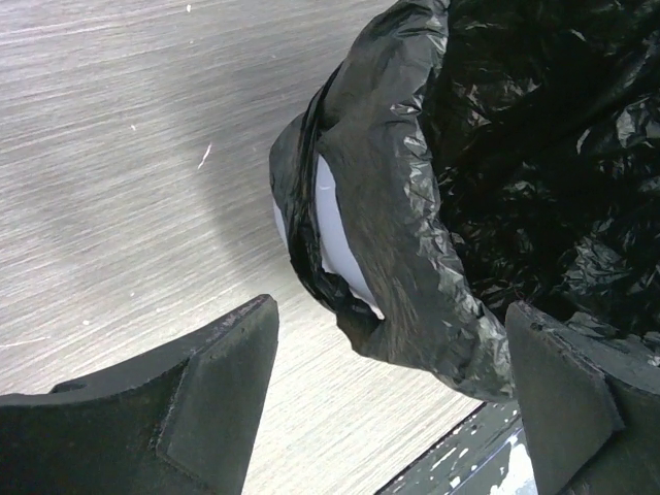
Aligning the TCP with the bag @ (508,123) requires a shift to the right.
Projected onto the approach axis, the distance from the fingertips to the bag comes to twenty-four centimetres.
